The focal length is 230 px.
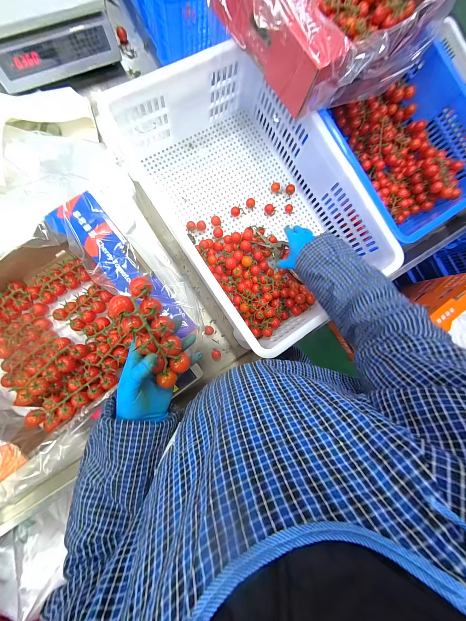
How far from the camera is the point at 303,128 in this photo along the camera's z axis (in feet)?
1.770

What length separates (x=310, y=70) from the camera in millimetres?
403

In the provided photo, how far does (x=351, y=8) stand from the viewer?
43.8 cm

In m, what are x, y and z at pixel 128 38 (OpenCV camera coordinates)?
(-0.295, -0.765, 0.634)

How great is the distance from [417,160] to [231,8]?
0.637 meters

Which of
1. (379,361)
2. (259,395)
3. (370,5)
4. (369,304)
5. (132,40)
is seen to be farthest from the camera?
(132,40)

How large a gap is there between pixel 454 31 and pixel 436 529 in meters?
1.909

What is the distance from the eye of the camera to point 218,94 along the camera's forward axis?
0.569 m

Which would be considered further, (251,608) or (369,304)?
(369,304)

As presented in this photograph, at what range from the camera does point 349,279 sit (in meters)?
0.387

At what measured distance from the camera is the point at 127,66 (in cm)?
62.8

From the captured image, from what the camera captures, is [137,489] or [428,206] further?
[428,206]

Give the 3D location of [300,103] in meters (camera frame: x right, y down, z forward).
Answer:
(0.137, -0.420, 0.456)

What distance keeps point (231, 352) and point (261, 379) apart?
0.330 m

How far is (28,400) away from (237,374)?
1.201ft

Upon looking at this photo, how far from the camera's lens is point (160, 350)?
0.934 feet

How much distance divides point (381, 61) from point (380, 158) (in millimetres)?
208

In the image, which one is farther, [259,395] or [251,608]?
[259,395]

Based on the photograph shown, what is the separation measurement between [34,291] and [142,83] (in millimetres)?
461

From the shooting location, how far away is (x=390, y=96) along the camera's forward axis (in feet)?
2.110

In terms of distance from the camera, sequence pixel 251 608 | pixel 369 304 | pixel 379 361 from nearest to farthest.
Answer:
1. pixel 251 608
2. pixel 379 361
3. pixel 369 304

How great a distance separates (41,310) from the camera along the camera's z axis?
424mm

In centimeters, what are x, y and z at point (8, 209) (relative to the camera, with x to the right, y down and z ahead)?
(-52.6, -23.8, 52.9)
